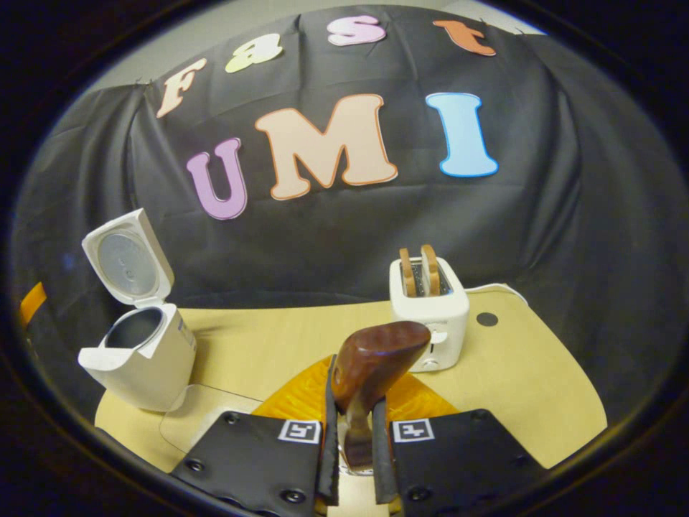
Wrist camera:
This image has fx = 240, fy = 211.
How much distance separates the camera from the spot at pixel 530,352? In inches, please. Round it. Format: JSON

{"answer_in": 13}

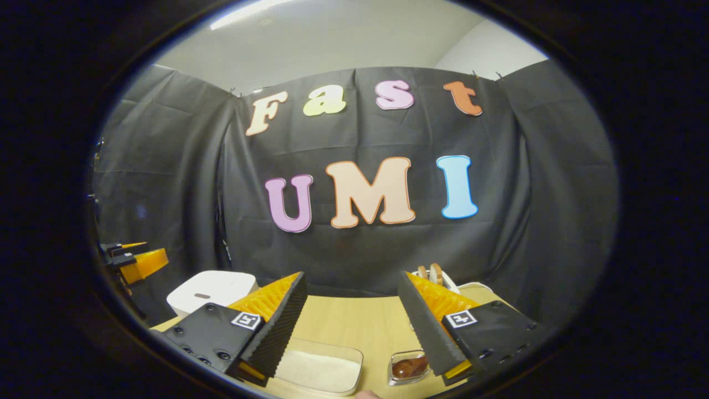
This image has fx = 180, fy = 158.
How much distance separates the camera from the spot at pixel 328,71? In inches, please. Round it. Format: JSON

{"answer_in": 34}

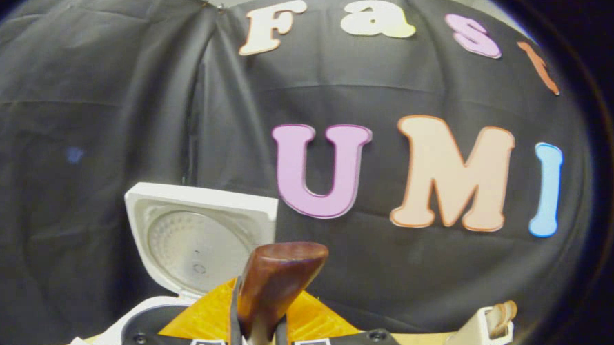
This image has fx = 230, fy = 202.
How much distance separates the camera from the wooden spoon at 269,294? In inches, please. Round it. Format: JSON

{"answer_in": 3}

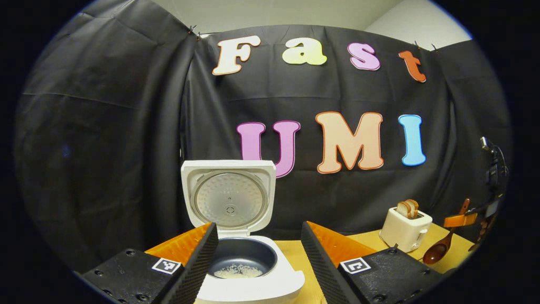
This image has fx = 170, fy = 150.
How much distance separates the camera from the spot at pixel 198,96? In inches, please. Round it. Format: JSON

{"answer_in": 33}

